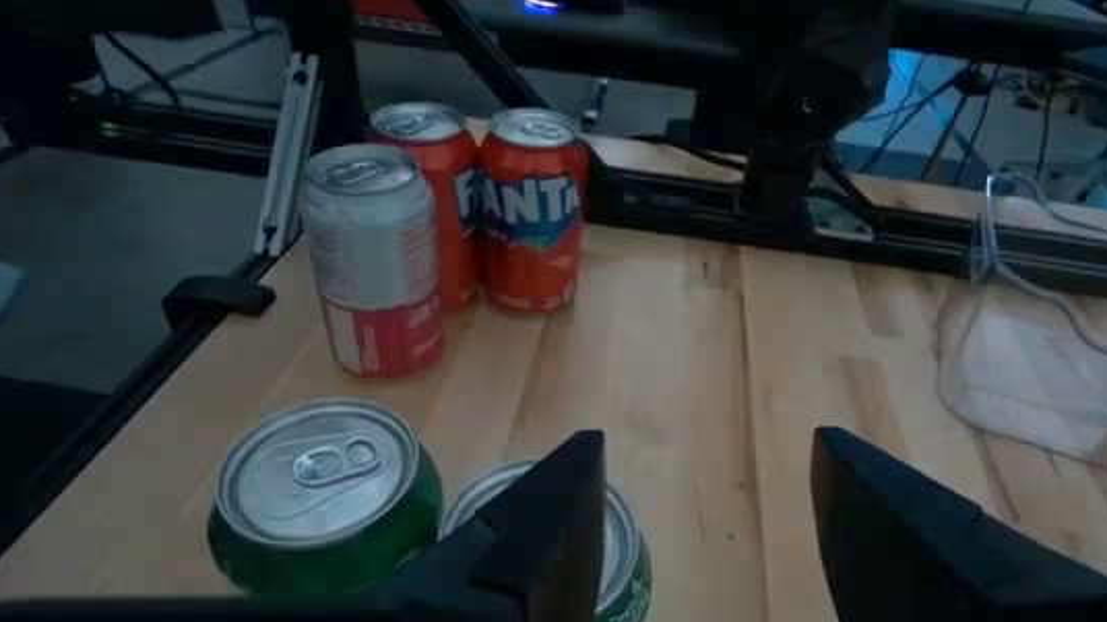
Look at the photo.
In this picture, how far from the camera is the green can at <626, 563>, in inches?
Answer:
about 7.2 in
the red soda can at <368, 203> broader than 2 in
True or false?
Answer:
true
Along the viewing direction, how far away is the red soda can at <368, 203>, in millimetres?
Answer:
about 327 mm
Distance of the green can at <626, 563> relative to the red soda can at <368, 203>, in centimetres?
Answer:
about 23.0 cm
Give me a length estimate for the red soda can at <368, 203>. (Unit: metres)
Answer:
about 0.129 m
